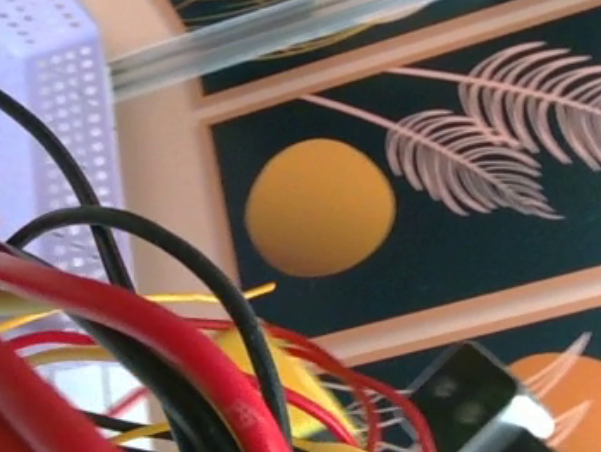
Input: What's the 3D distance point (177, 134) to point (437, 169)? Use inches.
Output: 13.5
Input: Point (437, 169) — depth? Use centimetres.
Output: 81.8
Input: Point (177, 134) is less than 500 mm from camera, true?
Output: No.
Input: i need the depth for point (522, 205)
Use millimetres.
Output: 784
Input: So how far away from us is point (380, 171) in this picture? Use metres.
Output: 0.834
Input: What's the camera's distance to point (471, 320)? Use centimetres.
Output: 75.9
